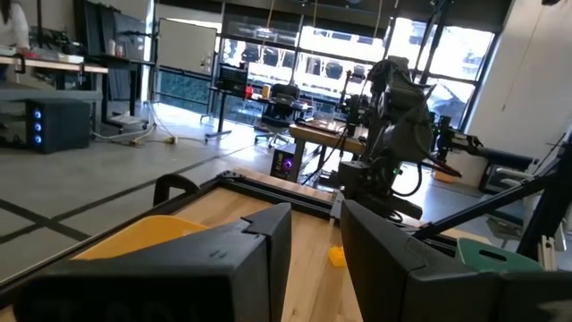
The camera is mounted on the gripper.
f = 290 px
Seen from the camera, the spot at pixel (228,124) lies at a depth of 4854 mm.
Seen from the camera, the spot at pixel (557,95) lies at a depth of 3792 mm.
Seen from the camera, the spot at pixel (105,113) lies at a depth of 3612 mm.
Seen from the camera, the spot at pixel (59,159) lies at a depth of 2652 mm.
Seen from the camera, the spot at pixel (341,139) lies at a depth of 1948 mm.
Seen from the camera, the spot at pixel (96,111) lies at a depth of 3399 mm.
